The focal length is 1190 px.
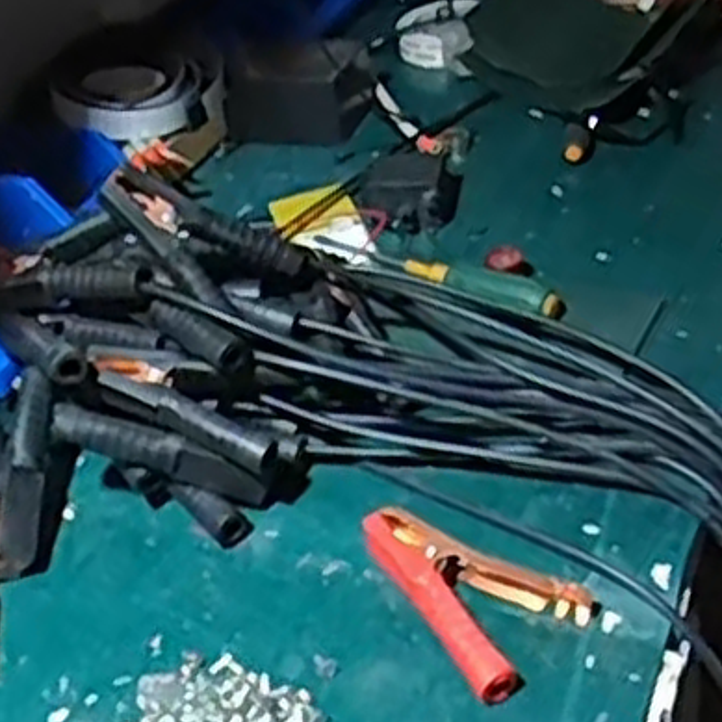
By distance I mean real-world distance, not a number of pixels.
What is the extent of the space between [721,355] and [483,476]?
0.20m

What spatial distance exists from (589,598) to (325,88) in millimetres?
645

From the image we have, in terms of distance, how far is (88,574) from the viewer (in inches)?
29.64

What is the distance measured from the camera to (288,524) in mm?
760

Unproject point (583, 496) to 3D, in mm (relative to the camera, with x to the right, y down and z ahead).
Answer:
(138, 84, 741)

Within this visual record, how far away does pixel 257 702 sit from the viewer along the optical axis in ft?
2.12

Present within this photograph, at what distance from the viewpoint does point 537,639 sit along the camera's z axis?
665 millimetres

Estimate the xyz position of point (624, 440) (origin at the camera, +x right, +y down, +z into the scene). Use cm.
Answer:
(16.4, 5.0, 74.1)

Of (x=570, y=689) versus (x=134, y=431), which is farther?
(x=134, y=431)

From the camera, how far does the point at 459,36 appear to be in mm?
1213

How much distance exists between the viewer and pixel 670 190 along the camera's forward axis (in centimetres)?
100.2

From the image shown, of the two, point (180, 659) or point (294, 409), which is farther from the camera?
point (294, 409)

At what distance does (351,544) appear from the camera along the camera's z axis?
738 mm

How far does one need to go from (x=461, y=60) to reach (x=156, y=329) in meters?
0.57

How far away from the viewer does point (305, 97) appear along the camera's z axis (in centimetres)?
115.7

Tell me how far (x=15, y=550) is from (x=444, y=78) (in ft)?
2.28

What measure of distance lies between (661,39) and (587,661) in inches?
30.67

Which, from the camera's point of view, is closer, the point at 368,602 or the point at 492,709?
the point at 492,709

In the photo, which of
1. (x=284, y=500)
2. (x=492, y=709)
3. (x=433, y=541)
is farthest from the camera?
(x=284, y=500)

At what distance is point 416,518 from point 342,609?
0.228ft

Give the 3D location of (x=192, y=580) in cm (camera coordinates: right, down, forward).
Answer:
(-10.4, 13.4, 74.2)

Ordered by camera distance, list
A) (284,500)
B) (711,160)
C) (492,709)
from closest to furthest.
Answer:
1. (492,709)
2. (284,500)
3. (711,160)

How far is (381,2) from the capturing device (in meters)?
1.37
